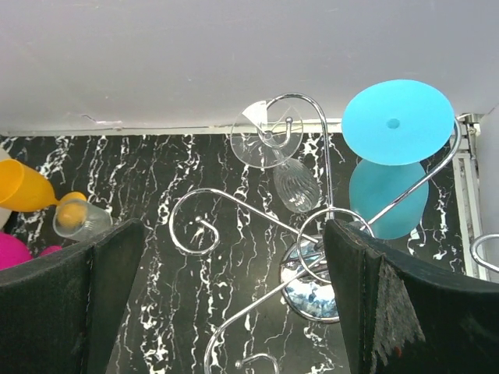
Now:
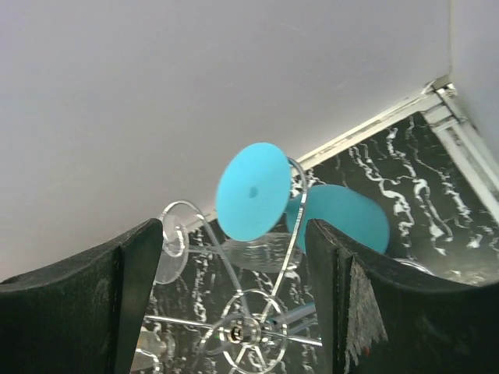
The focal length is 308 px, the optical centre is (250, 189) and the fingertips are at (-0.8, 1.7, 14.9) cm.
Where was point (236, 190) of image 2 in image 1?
[372, 115]
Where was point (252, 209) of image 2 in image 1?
[388, 137]
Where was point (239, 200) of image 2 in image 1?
[373, 125]
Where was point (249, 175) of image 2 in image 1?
[393, 106]
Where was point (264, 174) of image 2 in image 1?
[415, 113]
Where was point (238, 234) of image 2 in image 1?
[367, 154]
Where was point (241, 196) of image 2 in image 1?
[376, 122]
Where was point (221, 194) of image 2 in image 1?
[351, 110]
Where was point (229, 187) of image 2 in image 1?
[364, 107]
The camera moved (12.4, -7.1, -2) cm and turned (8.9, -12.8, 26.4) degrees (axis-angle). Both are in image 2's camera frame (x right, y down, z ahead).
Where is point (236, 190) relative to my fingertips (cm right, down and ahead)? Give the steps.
Match in image 1: (372, 115)
Lens distortion: small
Corrected for the turn = (372, 115) rotated by (-8.9, 12.8, -26.4) degrees = (411, 92)
Parallax in x = 411 − 236 = 175 px
Pixels from centre = 411 − 250 = 161 px
Depth = (focal length × move right − pixels from centre × move ahead) / parallax = (308 × 12.4 − 161 × (-2)) / 175 = (3819.2 − (-322)) / 175 = 4141.2 / 175 = 23.7 cm
Right of the camera = (x − centre x) × depth / focal length = (236 − 250) × 23.7 / 308 = -1.1 cm
Down from the camera = (y − centre y) × depth / focal length = (190 − 189) × 23.7 / 308 = 0.1 cm
From the fingertips = (right, down, depth) − fingertips = (-1.1, 0.1, 23.7) − (-0.8, 1.7, 14.9) = (-0.3, -1.6, 8.8) cm
Between the fingers? no
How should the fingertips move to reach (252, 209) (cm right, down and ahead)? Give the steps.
Match in image 1: (388, 137)
Lens distortion: small
Corrected for the turn = (388, 137) rotated by (-8.9, 12.8, -26.4) degrees = (440, 103)
Parallax in x = 440 − 252 = 188 px
Pixels from centre = 440 − 250 = 190 px
Depth = (focal length × move right − pixels from centre × move ahead) / parallax = (308 × 12.4 − 190 × (-2)) / 188 = (3819.2 − (-380)) / 188 = 4199.2 / 188 = 22.3 cm
Right of the camera = (x − centre x) × depth / focal length = (252 − 250) × 22.3 / 308 = 0.1 cm
Down from the camera = (y − centre y) × depth / focal length = (209 − 189) × 22.3 / 308 = 1.4 cm
From the fingertips = (right, down, depth) − fingertips = (0.1, 1.4, 22.3) − (-0.8, 1.7, 14.9) = (0.9, -0.3, 7.4) cm
Between the fingers? no
